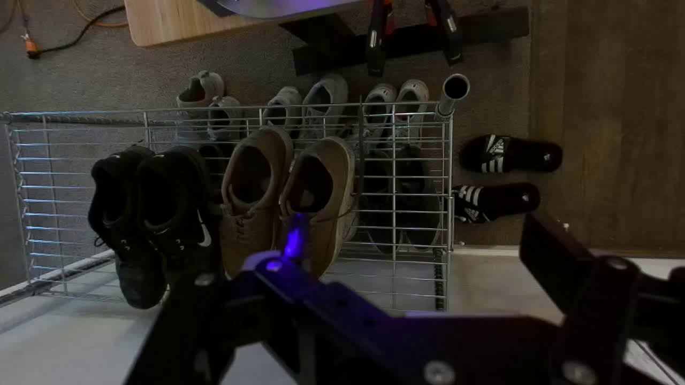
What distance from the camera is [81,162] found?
5.037ft

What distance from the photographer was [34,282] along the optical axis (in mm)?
985

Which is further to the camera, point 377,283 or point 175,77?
point 175,77

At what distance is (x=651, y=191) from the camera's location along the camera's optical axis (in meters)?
1.238

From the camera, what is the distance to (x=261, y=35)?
4.531 feet

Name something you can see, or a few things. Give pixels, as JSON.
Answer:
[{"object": "wire shelf", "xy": [393, 214]}]

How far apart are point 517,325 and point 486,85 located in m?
1.303

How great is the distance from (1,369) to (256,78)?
1.054 metres

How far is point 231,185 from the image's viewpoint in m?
0.655

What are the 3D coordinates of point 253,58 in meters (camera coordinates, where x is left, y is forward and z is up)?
(0.325, 1.396, 0.485)

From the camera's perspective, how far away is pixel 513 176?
1290 mm

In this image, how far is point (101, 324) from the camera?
81.6 centimetres

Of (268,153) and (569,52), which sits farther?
(569,52)

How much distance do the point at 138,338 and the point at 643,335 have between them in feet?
2.755

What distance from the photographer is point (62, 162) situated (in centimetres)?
155.3

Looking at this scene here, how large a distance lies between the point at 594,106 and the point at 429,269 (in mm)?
760

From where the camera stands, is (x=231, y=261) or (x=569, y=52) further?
(x=569, y=52)

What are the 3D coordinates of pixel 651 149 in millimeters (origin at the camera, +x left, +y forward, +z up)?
(-951, 1219, 139)
